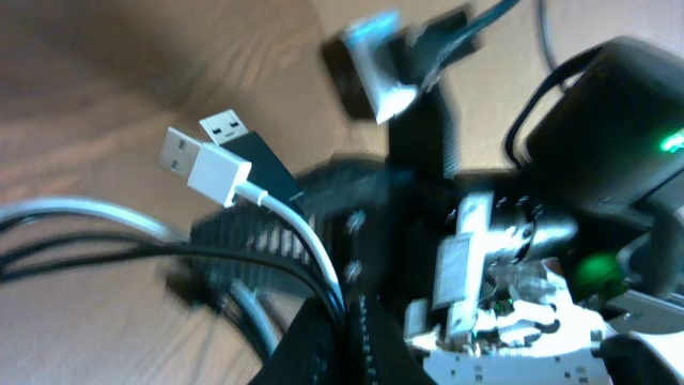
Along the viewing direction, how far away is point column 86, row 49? Maybe 29.1 cm.
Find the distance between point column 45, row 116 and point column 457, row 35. ~29.2 cm
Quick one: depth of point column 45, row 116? Roughly 25.5 cm from the viewpoint.
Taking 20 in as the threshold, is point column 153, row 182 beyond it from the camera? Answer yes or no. no
